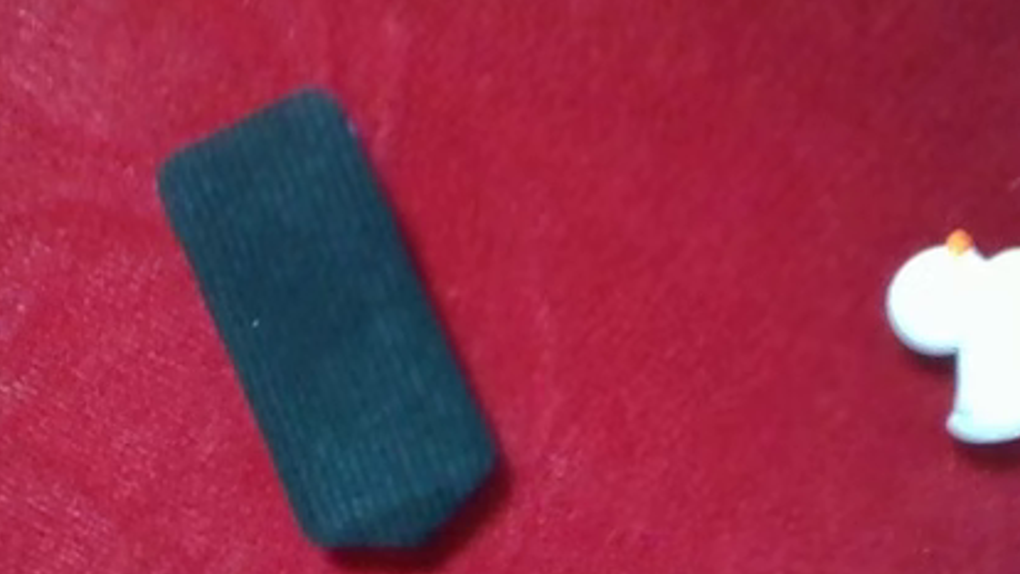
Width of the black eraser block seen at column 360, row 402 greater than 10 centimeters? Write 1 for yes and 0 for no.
0
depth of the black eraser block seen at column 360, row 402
388 millimeters from the camera.
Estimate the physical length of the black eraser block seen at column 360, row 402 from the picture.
Probably 120 millimeters.
